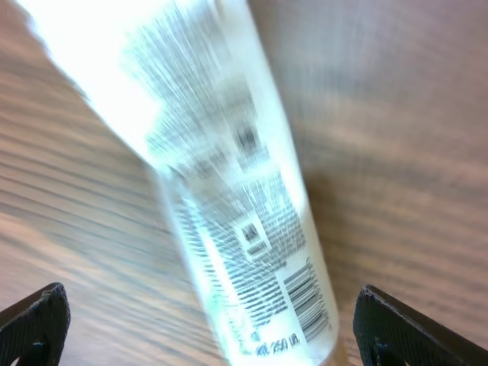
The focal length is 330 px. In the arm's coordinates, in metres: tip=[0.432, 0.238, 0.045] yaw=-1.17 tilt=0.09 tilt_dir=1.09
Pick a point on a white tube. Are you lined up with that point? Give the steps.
White tube: pixel (231, 179)
Spot straight below the gripper: (216, 226)
Gap right in the picture ~ 0.005 m
Gap up in the picture ~ 0.033 m
Picture right, in the arm's axes = (cos(yaw), sin(yaw)) = (cos(-1.17), sin(-1.17)) = (0.390, -0.921)
Picture up, in the arm's axes = (-sin(yaw), cos(yaw)) = (0.921, 0.390)
Move = gap right * picture right + gap up * picture up = 0.005 * (0.390, -0.921) + 0.033 * (0.921, 0.390) = (0.032, 0.008) m
Goal = tip + move = (0.432, 0.238) + (0.032, 0.008) = (0.464, 0.246) m
Distance to move = sqrt(0.032**2 + 0.008**2) = 0.033 m
Lined up (within 0.02 m)? 0.033 >= 0.02, so no
